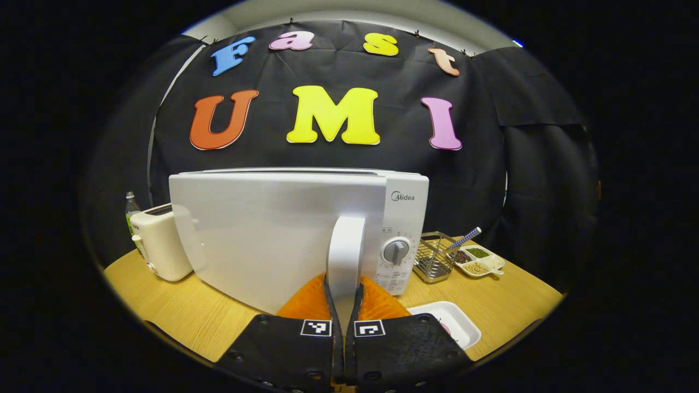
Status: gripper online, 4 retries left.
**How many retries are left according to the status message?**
4 retries

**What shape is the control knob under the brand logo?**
The control knob is round.

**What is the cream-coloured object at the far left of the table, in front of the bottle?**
It looks like a toaster.

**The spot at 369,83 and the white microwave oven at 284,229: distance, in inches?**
Looks like 30.6 in.

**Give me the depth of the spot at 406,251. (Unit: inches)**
9.1 in.

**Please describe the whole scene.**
A white microwave oven stands on a wooden table in front of a black curtain with colourful letters on it. A toaster and a bottle are to its left, and a wire basket, a divided dish of small items and a white tray are to its right. The gripper's orange and black fingers are at the microwave's handle.

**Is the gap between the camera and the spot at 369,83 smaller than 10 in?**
No

